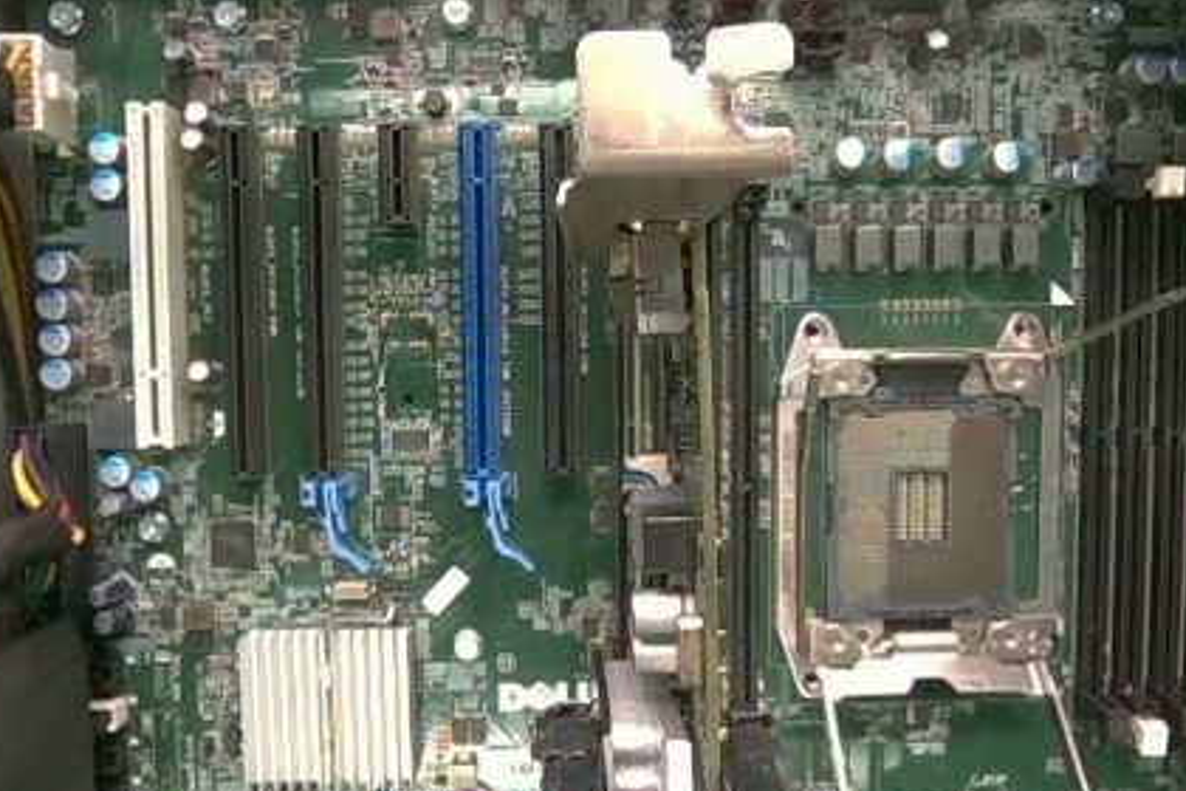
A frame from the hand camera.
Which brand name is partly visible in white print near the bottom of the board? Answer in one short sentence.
The brand name is Dell.
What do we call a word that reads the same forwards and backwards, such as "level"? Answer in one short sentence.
It is called a palindrome.
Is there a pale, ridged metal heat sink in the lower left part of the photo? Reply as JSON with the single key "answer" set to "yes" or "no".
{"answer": "yes"}
Do you know how wide the open CPU socket seen at x=921, y=473 is, in metres? Format: JSON
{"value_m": 0.078}
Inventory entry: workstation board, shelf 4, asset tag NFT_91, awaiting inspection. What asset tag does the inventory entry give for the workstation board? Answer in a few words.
NFT_91
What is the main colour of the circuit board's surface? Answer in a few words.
Dark green
